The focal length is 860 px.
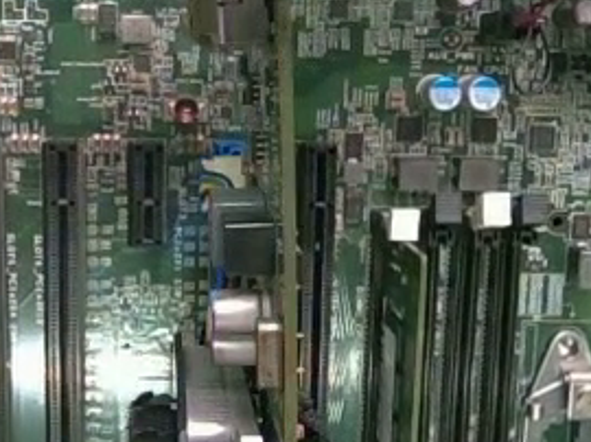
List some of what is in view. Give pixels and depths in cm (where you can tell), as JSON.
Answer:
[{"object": "gpu", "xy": [252, 156]}, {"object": "motherboard", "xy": [73, 68], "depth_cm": 20.3}]

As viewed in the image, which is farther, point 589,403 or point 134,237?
point 589,403

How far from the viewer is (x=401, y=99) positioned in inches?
8.48

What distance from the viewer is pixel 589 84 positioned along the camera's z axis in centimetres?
22.2

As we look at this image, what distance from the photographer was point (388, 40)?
21.2 cm

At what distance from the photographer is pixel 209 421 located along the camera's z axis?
128 millimetres

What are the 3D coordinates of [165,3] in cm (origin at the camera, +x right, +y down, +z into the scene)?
(-3.1, -5.3, 20.3)

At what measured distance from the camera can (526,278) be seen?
22.9cm

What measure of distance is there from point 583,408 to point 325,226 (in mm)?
82

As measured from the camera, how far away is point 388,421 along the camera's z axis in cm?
22.8

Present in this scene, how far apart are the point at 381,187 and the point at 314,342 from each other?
42mm

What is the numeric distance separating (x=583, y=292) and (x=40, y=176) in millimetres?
140

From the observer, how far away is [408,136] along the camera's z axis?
0.713ft

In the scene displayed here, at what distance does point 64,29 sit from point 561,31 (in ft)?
0.397

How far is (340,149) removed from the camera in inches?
8.51

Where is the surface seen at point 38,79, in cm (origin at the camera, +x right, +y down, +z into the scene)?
(-6.2, -3.4, 20.2)

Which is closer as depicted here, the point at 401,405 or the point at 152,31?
the point at 152,31
